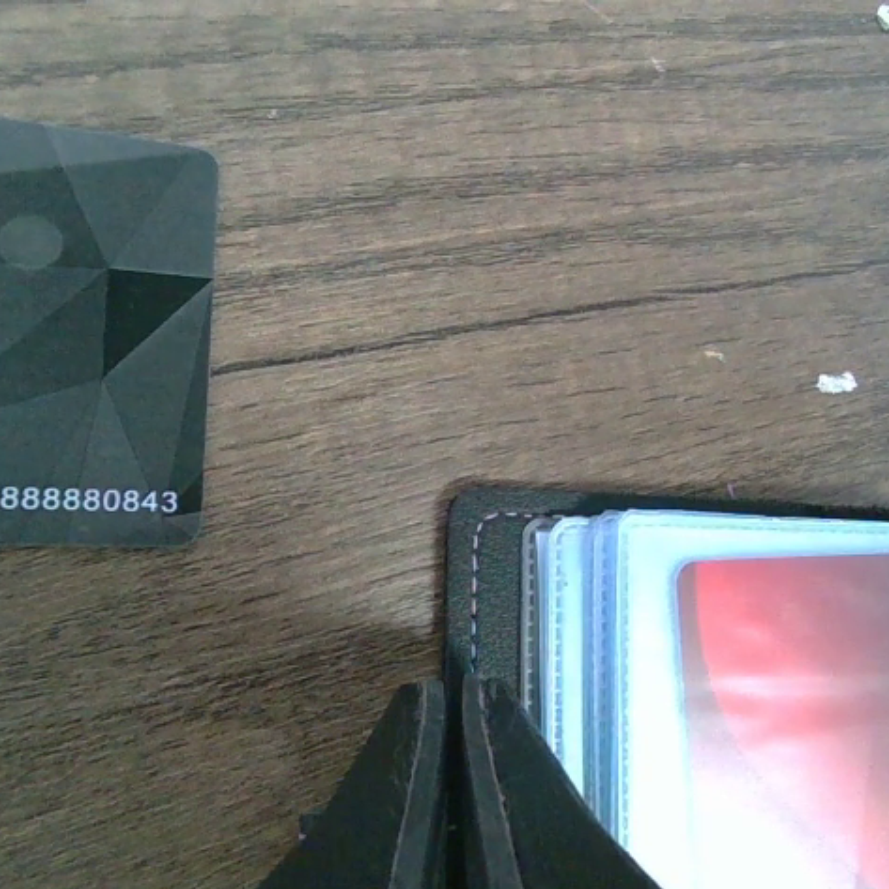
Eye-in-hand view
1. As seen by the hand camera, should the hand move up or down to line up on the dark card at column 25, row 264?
up
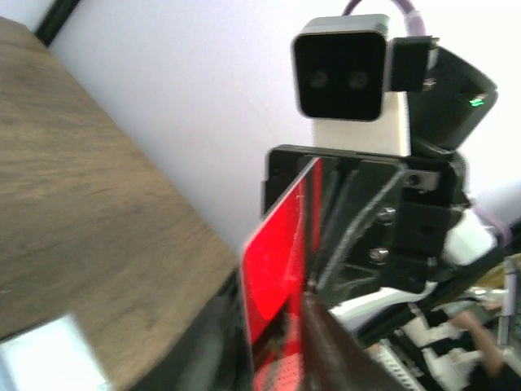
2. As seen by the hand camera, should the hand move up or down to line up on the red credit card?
up
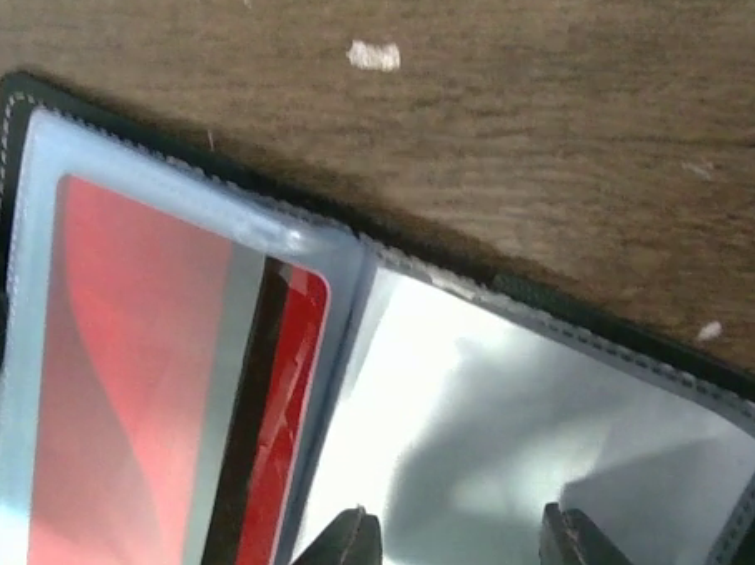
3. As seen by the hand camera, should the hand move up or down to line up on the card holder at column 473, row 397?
up
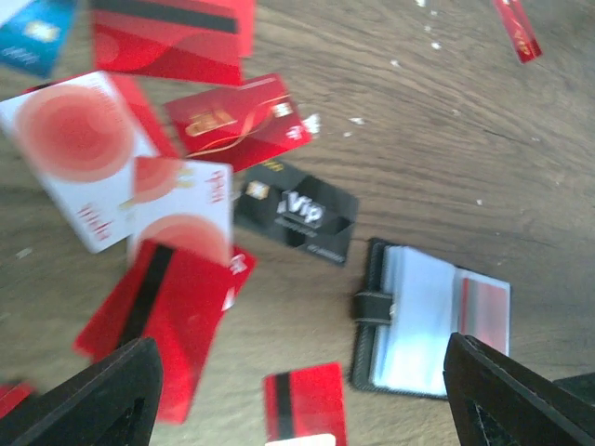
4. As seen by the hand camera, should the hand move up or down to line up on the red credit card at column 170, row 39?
up
